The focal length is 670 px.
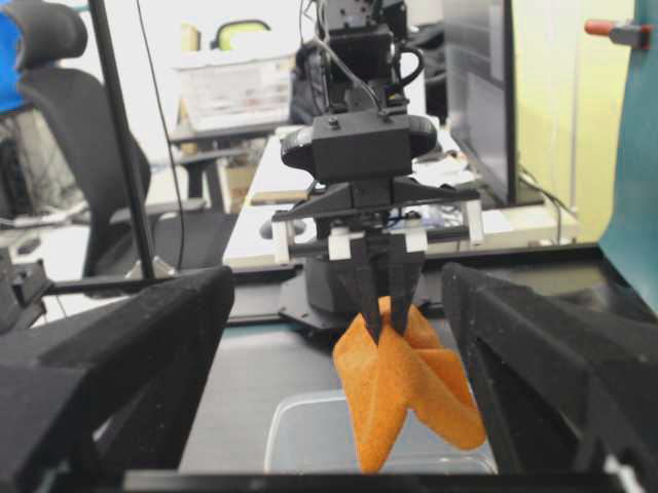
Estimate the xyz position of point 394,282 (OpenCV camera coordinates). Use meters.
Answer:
(0.044, 0.017, 0.423)

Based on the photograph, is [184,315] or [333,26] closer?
[184,315]

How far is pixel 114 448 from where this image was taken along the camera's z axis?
4.55 inches

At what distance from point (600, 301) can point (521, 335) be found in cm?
73.8

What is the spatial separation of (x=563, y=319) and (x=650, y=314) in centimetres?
73.3

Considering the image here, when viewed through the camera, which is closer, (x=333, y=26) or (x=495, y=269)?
(x=333, y=26)

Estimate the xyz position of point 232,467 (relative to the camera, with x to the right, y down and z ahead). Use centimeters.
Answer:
(-8.2, 18.9, 59.6)

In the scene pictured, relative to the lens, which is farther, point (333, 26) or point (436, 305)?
point (436, 305)

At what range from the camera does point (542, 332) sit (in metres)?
0.108

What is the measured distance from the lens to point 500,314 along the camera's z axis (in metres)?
0.126

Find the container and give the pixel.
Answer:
[304, 430]

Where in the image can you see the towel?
(396, 395)

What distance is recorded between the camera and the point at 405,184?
1.488ft

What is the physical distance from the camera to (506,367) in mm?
130

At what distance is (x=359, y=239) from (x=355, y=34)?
16.7 cm

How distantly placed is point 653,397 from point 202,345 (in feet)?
0.303

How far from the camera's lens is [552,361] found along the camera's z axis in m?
0.104

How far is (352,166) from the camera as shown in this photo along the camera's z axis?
1.406 feet

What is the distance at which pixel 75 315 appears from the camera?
110 mm
